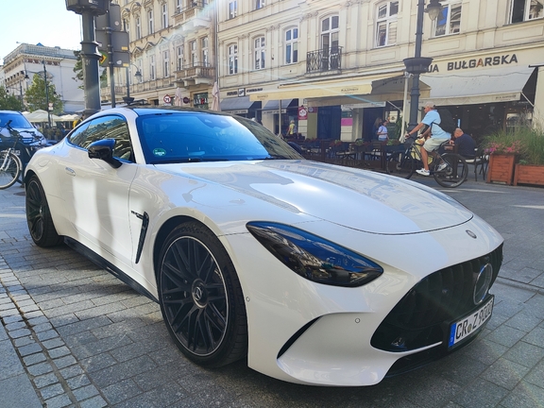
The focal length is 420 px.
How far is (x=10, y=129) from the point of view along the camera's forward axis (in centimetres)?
844

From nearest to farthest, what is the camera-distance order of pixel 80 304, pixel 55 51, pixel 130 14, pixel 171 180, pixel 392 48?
1. pixel 171 180
2. pixel 80 304
3. pixel 392 48
4. pixel 130 14
5. pixel 55 51

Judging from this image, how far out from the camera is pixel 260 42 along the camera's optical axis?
1010 inches

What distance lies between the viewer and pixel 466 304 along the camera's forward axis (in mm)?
2020

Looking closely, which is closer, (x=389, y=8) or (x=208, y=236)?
(x=208, y=236)

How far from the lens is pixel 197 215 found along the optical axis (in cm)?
212

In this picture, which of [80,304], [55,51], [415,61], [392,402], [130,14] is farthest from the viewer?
[55,51]

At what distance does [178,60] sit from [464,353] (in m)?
34.3

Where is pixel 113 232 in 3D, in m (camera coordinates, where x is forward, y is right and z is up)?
(2.91, -1.10, -0.20)

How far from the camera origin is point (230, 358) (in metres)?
2.02

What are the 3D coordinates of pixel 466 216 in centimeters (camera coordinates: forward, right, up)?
(242, 111, -7)

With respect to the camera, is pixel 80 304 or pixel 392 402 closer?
pixel 392 402

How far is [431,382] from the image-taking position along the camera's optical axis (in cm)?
214

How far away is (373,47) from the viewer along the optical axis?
19.1m

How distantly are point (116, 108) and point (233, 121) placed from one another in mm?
1010

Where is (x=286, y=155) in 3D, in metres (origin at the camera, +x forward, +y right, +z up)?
(3.48, 0.12, 0.40)

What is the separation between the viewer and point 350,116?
2054 centimetres

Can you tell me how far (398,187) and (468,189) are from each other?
278 inches

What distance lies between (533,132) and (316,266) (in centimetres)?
948

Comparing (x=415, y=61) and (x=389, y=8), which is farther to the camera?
(x=389, y=8)

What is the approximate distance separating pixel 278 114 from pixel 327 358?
23720 mm

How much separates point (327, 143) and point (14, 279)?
36.0 ft

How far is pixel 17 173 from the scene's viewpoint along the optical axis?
8380 millimetres
